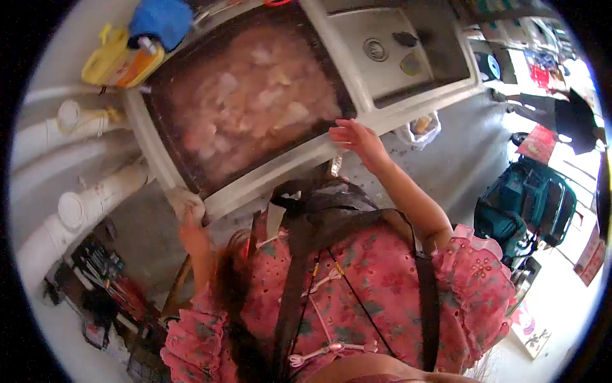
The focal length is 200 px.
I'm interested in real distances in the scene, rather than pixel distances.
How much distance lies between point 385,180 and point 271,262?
0.26 m

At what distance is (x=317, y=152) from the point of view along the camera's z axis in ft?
1.67

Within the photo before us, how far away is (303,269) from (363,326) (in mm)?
97

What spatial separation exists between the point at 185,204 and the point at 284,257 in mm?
370

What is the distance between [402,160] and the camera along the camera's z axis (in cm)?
142.3

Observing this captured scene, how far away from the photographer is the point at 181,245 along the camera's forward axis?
0.45m

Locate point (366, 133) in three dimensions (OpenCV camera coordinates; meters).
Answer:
(0.105, -0.119, 0.357)

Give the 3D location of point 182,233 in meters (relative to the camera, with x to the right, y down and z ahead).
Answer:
(-0.351, 0.105, 0.449)

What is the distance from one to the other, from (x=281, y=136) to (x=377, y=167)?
0.29 metres

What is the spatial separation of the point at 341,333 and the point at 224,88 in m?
0.61

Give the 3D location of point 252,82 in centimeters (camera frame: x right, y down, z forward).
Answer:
(-16.5, -31.2, 46.8)

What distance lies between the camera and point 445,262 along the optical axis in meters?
0.18

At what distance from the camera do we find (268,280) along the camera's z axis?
22.4 cm

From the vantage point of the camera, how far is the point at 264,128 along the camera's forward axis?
1.687 ft

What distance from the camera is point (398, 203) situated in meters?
0.36

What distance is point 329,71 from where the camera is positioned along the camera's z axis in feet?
1.71

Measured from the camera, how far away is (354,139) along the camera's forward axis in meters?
0.41
